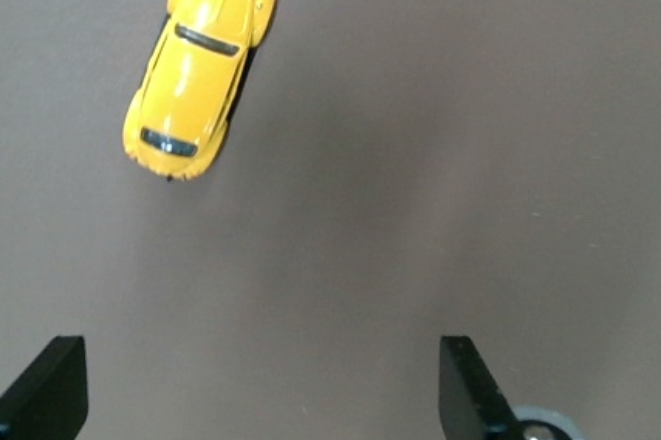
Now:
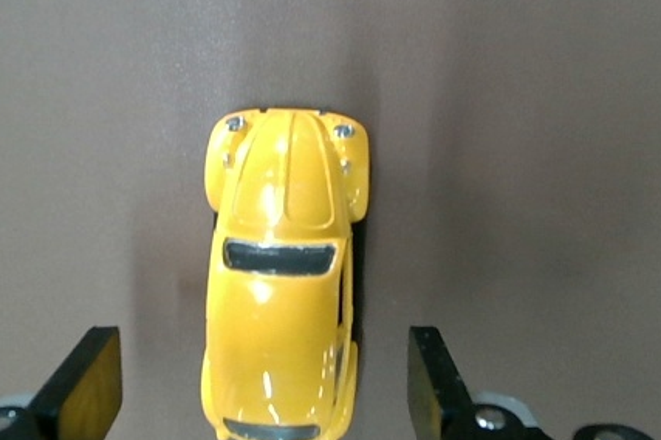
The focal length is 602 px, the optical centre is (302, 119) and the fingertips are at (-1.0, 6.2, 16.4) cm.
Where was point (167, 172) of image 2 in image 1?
out of view
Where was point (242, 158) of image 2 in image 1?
out of view
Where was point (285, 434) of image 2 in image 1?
[176, 146]
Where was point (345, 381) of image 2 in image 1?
[215, 138]
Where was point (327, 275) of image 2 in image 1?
[232, 58]
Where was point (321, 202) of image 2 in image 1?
[239, 21]
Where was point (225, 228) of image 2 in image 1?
[178, 17]
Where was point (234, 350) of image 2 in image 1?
[162, 83]
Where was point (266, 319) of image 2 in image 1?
[188, 70]
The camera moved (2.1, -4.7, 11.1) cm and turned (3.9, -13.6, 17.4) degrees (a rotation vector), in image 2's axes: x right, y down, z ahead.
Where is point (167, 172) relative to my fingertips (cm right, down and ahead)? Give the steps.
Same point in image 1: out of view, so can't triangulate
Depth ≈ 18.8 cm
Right of the camera = (x - centre x) * depth / focal length = (167 - 302) * 18.8 / 602 = -4.2 cm
Down from the camera = (y - centre y) * depth / focal length = (172 - 119) * 18.8 / 602 = 1.7 cm
Offset = (right, down, depth) - fingertips = (-4.2, 1.7, 18.8) - (-1.0, 6.2, 16.4) = (-3.2, -4.5, 2.4) cm
Between the fingers? no
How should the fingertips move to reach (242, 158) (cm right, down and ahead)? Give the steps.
Same point in image 1: out of view, so can't triangulate
Depth ≈ 16.2 cm
Right of the camera = (x - centre x) * depth / focal length = (242 - 302) * 16.2 / 602 = -1.6 cm
Down from the camera = (y - centre y) * depth / focal length = (158 - 119) * 16.2 / 602 = 1.0 cm
Offset = (right, down, depth) - fingertips = (-1.6, 1.0, 16.2) - (-1.0, 6.2, 16.4) = (-0.6, -5.2, -0.2) cm
Between the fingers? no
